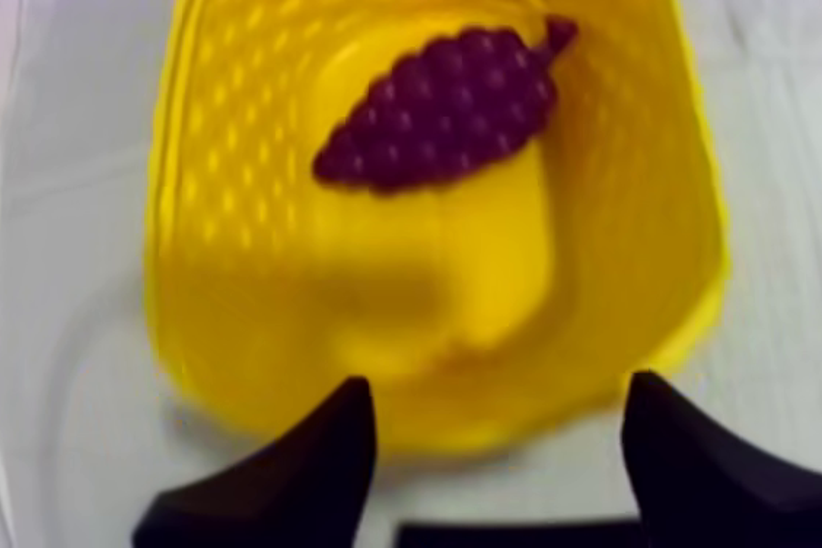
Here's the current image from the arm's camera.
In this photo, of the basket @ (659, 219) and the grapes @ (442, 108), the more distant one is the grapes.
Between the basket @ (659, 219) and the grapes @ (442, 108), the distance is 101 millimeters.
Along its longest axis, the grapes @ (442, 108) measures 128 millimeters.
